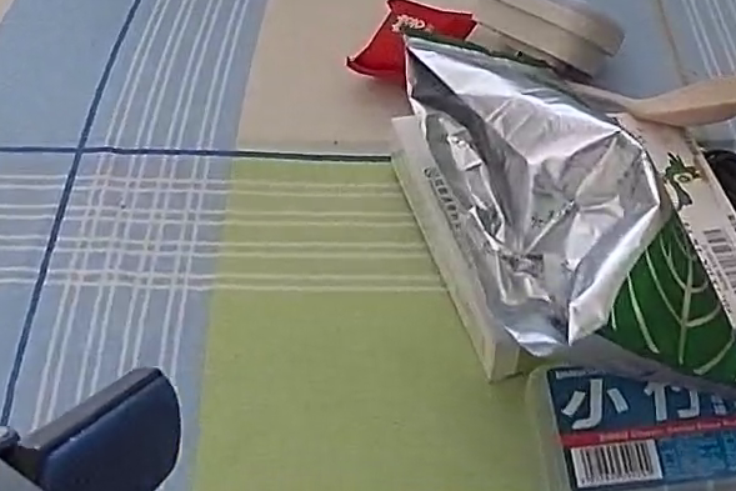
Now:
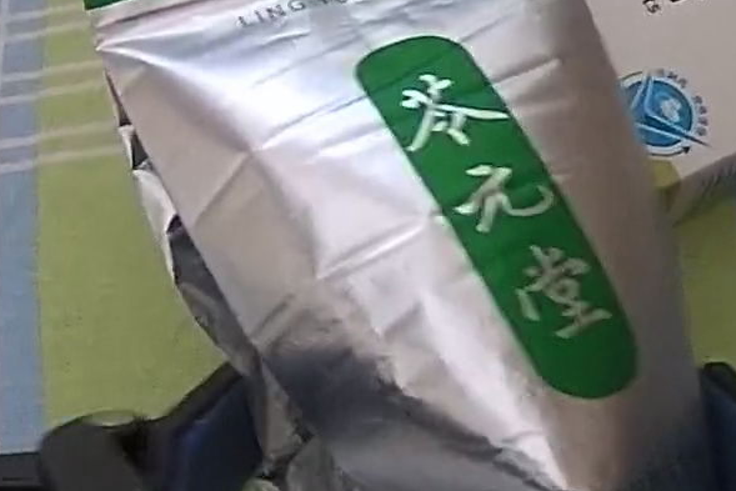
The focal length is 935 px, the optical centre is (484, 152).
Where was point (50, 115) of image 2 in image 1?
[223, 265]
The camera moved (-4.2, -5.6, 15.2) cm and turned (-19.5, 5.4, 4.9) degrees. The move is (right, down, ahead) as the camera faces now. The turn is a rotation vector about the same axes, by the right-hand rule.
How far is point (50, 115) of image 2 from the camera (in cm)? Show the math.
Match in image 1: (223, 265)
Lens distortion: too large to triangulate
Depth by eye: about 18.8 cm
